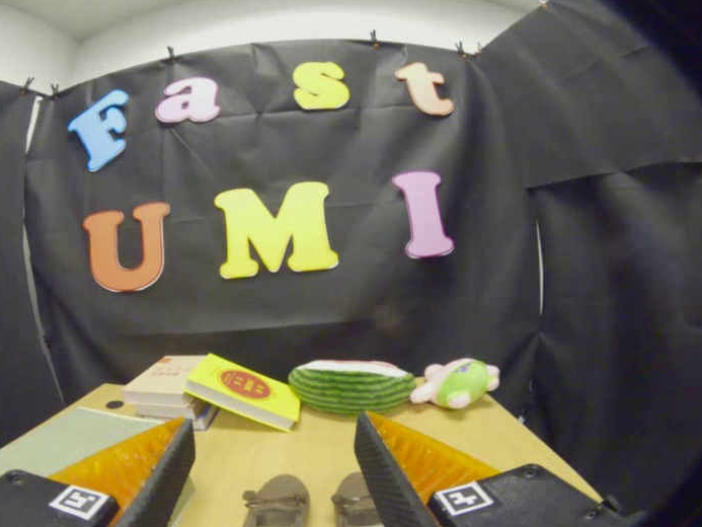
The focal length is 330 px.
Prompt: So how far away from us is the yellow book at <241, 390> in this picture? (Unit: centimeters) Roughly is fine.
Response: 63

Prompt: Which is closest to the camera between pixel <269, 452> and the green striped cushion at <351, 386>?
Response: pixel <269, 452>

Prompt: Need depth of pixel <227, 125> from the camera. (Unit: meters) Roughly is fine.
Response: 0.89

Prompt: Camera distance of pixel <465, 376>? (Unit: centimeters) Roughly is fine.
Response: 63

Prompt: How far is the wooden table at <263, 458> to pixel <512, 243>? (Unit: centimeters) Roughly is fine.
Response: 96

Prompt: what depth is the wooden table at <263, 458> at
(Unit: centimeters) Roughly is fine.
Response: 50

